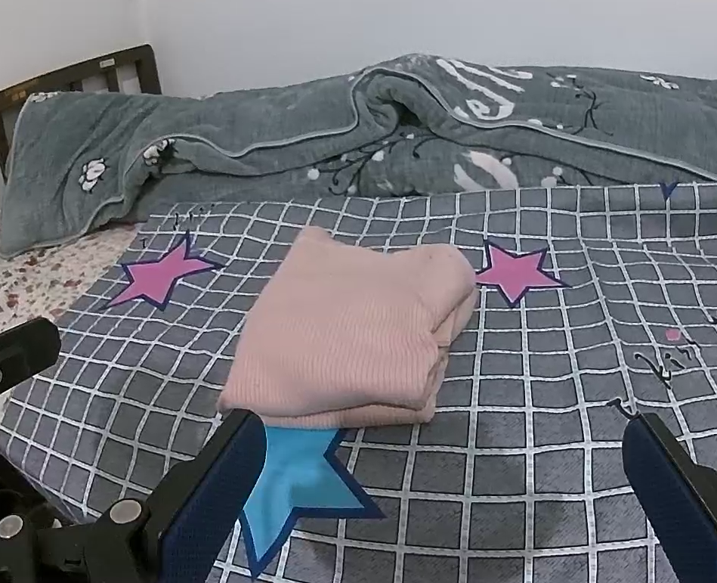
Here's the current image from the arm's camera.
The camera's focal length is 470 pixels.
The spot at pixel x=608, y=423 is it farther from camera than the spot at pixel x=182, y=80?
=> No.
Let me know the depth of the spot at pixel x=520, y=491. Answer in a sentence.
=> It's roughly 0.282 meters from the lens.
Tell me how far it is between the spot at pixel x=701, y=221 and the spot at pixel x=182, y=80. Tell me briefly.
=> Roughly 1.343 meters.
